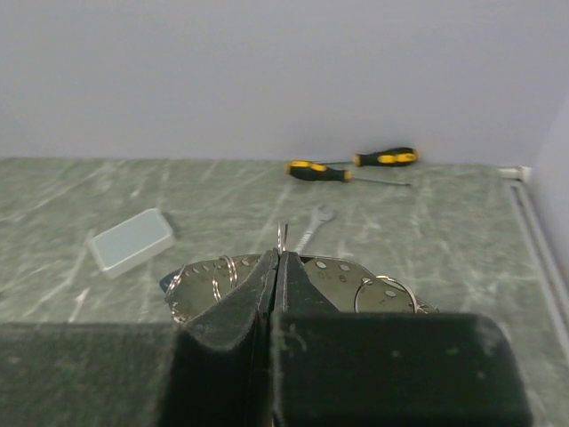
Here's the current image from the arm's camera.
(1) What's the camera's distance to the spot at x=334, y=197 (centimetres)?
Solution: From the viewpoint of this photo, the spot at x=334, y=197 is 60.9 centimetres away.
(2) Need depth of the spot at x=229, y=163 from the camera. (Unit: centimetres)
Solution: The estimated depth of the spot at x=229, y=163 from the camera is 68.5 centimetres.
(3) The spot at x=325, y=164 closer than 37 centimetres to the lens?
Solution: No.
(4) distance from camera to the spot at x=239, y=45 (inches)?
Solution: From the lens, the spot at x=239, y=45 is about 21.1 inches away.
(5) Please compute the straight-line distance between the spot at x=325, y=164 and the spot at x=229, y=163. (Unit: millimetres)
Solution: Measured in 3D, the distance from the spot at x=325, y=164 to the spot at x=229, y=163 is 169 millimetres.
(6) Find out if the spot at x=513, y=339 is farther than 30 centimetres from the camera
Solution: Yes.
